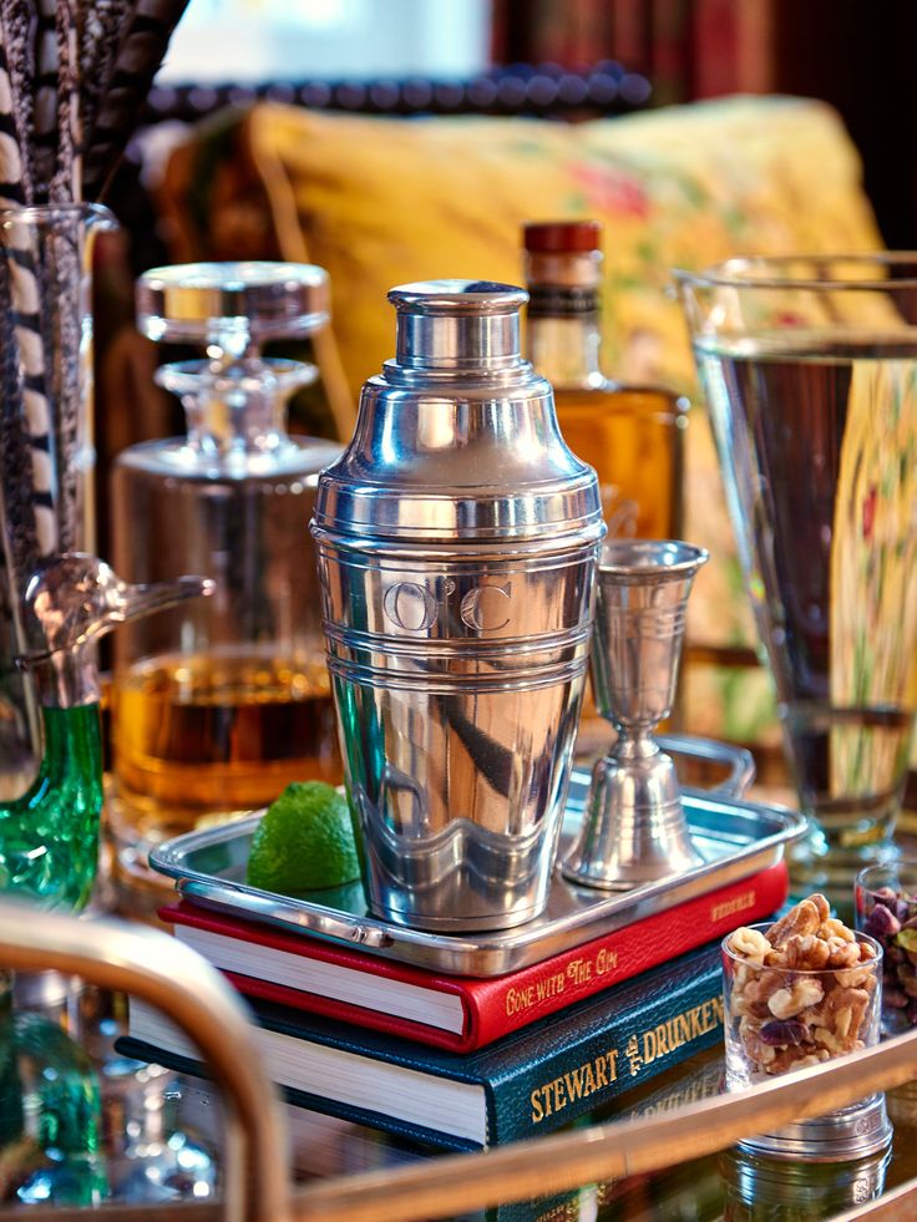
(1) Need depth of the blue book at 481,1076 from the camera.
A. 317mm
B. 653mm
C. 455mm
D. 938mm
Solution: D. 938mm
(2) From the camera's point of view, is the yellow pillow more than 3000mm away?
A. No
B. Yes
Solution: A. No
(3) Quick one: depth of the silver serving tray?
A. 2102mm
B. 4614mm
C. 957mm
D. 436mm
Solution: C. 957mm
(4) which is deeper the spot at 292,619 or the red book at 459,995
A. the spot at 292,619
B. the red book at 459,995
Solution: A. the spot at 292,619
(5) Find the depth of the silver jigger.
A. 2208mm
B. 4611mm
C. 1057mm
Solution: C. 1057mm
